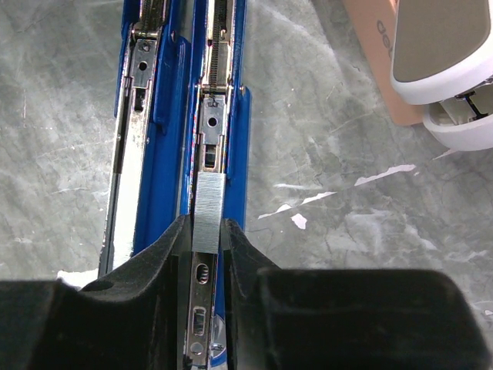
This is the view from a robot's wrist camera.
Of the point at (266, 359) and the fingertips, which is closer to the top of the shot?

The fingertips are closer to the top edge than the point at (266, 359).

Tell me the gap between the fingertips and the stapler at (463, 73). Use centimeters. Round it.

Measured from the fingertips, the stapler at (463, 73) is 10 cm away.

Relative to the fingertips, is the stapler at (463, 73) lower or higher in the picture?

The stapler at (463, 73) is higher in the picture.

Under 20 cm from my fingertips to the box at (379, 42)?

yes

